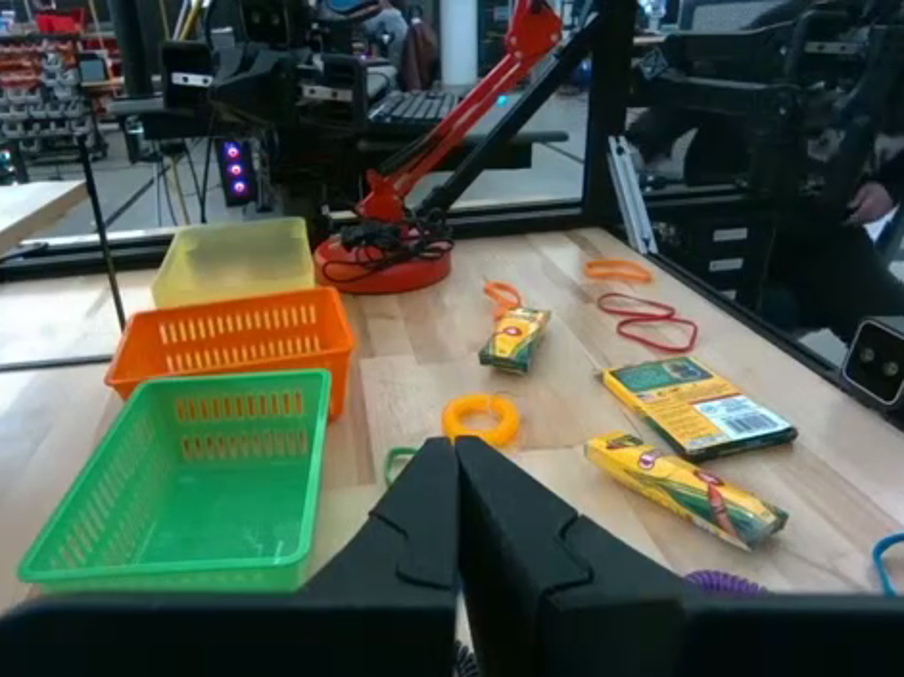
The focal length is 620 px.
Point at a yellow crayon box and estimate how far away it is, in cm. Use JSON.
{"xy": [724, 509], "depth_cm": 29.4}
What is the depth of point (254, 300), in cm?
46.9
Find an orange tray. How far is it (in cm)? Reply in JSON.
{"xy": [271, 332], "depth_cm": 47.8}
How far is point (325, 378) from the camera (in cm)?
35.7
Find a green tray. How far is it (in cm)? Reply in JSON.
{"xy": [187, 511], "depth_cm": 34.5}
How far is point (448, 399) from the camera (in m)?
0.435
